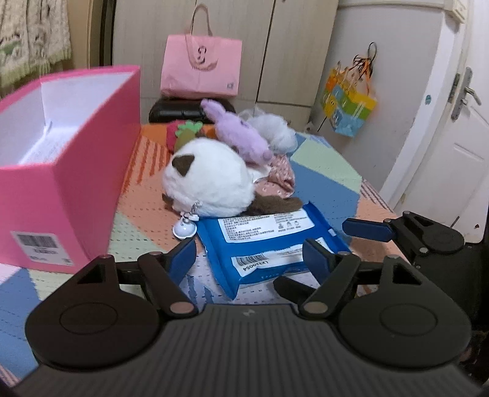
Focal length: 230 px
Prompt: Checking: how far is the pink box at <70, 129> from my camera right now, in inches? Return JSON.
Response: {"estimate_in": 12.1}

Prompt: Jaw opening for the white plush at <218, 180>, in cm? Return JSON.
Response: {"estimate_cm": 8.2}

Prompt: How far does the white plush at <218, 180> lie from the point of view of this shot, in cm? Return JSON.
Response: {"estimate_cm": 19.0}

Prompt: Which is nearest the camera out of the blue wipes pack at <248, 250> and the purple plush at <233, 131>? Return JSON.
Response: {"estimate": "blue wipes pack"}

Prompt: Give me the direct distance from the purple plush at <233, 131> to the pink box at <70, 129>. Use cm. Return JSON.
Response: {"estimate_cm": 31.2}

